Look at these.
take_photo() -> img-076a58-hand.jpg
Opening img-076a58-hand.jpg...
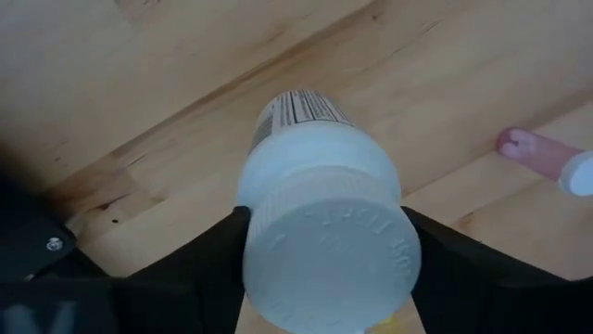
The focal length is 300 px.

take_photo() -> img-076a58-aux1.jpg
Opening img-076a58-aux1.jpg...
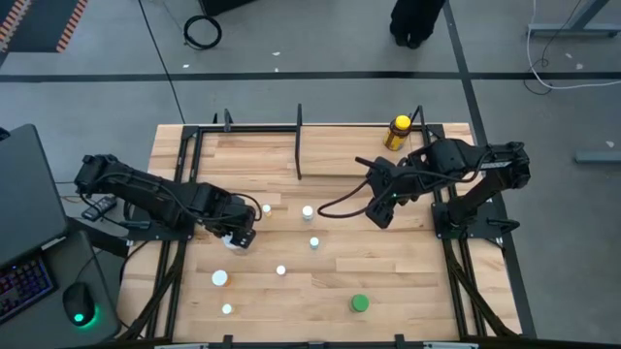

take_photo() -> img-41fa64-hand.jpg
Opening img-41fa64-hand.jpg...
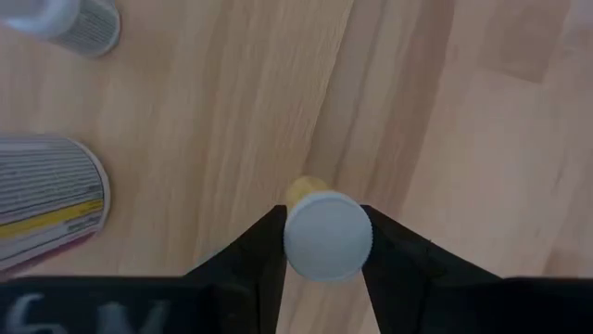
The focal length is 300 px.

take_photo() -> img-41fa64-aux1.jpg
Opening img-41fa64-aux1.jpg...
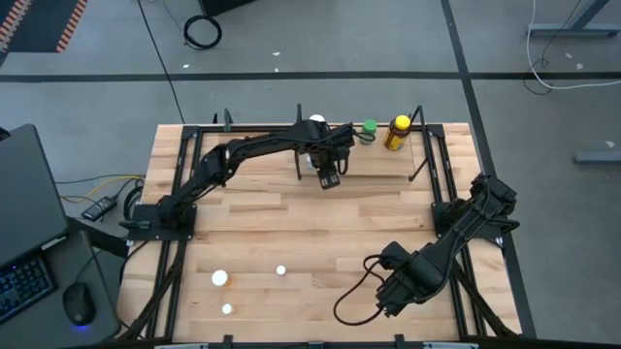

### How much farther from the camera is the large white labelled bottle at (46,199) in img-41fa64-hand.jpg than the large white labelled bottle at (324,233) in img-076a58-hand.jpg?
5.2cm

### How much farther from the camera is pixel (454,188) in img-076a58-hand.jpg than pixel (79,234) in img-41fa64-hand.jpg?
8.9cm

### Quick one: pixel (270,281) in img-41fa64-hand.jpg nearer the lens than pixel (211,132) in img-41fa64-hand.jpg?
yes

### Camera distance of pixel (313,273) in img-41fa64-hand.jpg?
8.7cm

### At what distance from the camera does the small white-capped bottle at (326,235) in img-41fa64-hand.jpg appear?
8.5cm

